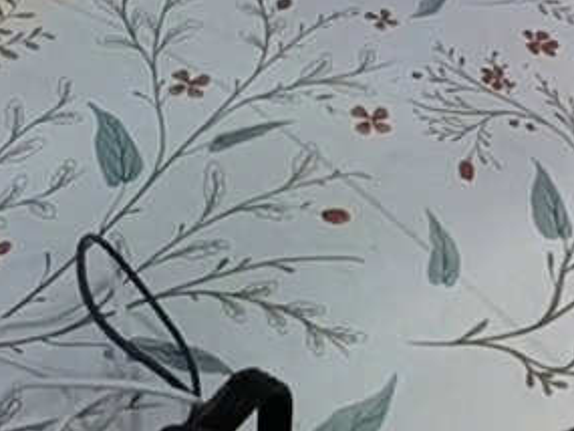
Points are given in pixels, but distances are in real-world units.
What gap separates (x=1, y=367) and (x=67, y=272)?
3.3 cm

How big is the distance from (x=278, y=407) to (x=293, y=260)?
68mm

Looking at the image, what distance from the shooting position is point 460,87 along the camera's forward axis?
9.52 inches

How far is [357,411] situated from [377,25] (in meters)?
0.151

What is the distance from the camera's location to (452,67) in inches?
9.77

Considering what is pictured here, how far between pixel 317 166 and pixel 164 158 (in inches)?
1.87

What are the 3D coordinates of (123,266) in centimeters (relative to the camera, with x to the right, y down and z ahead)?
(-4.5, 1.4, 18.5)

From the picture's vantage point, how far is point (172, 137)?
0.213 m

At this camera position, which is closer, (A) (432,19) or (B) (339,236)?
(B) (339,236)

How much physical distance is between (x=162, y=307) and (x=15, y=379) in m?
0.044

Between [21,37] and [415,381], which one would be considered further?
[21,37]

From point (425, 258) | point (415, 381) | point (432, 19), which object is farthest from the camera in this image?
point (432, 19)

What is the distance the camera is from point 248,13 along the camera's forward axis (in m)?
0.251

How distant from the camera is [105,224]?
19.2 cm

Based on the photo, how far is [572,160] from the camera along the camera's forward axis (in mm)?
229

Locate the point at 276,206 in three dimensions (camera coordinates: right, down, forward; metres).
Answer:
(-0.003, -0.003, 0.203)

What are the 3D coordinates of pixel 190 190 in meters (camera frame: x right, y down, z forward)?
(-0.029, -0.007, 0.203)

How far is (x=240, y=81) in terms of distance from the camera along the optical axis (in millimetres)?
230

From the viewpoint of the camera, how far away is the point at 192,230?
19.5cm

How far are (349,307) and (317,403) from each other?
0.030 m

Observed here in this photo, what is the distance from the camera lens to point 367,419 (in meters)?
0.170

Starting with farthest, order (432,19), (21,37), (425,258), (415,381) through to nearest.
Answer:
(432,19), (21,37), (425,258), (415,381)
